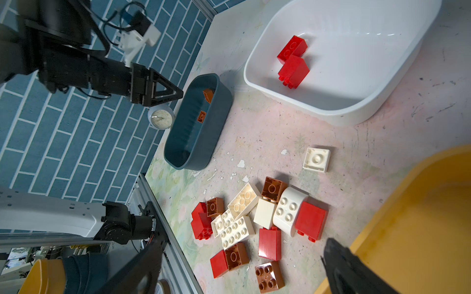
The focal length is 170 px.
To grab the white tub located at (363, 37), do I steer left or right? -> Right
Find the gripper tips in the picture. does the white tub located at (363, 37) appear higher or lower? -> Higher
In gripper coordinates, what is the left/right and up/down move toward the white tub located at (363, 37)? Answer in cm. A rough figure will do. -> Right by 20 centimeters; up by 12 centimeters
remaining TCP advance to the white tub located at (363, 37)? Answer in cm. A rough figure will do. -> Approx. 25 centimeters
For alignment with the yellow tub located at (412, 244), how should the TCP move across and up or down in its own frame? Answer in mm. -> Right by 179 millimeters; down by 66 millimeters
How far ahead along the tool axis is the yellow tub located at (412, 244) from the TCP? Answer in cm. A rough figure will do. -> Approx. 5 centimeters
